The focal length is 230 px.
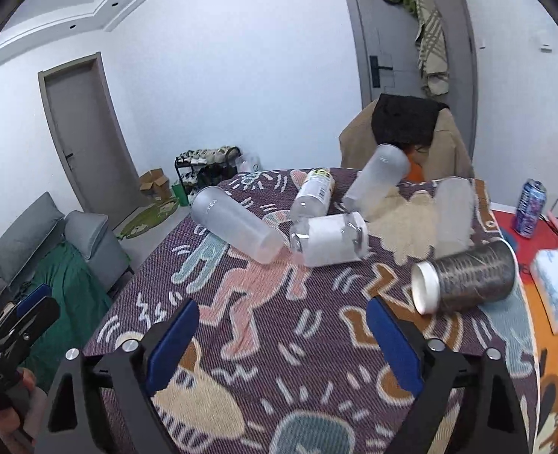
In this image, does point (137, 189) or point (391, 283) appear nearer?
point (391, 283)

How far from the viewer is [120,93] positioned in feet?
6.093

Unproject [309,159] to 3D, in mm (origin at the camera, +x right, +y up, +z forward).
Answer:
(250, 549, 1817)

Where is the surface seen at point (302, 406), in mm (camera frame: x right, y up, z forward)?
(24, -182, 182)

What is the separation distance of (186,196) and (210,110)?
89.7cm

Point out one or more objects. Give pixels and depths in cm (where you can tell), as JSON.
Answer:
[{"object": "patterned cloth", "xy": [282, 352], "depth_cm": 23.9}, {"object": "white-labelled clear jar", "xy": [330, 239]}, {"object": "small bottle", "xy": [313, 194], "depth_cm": 39.6}, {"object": "dark patterned cup", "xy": [466, 281], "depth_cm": 18.9}, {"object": "long frosted tumbler", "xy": [236, 230], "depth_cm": 37.1}]

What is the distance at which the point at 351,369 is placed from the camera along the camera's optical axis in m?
0.207

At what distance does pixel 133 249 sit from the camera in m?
1.858

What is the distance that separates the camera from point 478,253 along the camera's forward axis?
0.199 meters

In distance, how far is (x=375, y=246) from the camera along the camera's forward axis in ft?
1.154

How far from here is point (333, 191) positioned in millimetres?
492

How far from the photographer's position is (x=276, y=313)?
11.30 inches

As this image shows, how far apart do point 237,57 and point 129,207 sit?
2129 millimetres

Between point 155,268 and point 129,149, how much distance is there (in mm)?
2653

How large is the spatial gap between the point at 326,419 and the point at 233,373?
0.383 ft

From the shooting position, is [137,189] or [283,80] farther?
[137,189]

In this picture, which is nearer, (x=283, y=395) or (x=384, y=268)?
(x=283, y=395)

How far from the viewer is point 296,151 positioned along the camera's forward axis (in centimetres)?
181.0
